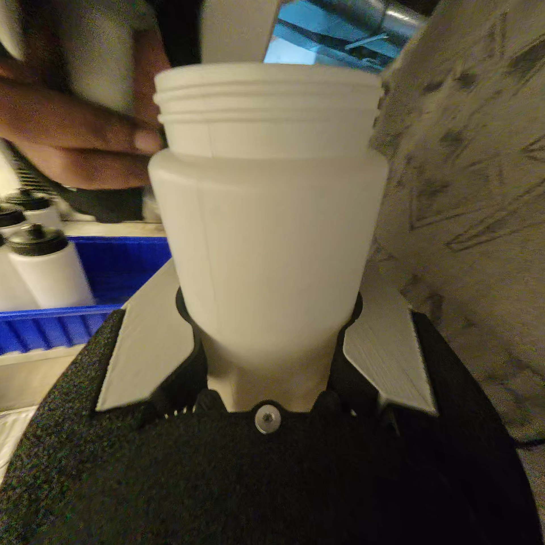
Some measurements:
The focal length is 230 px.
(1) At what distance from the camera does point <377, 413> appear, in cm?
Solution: 6.3 cm
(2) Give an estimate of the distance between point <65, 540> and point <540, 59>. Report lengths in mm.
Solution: 247 mm
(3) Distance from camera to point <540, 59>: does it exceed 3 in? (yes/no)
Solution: yes
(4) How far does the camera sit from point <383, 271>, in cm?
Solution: 18.8 cm
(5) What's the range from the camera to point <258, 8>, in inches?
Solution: 3.4 in
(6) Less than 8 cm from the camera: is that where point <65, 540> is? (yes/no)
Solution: yes
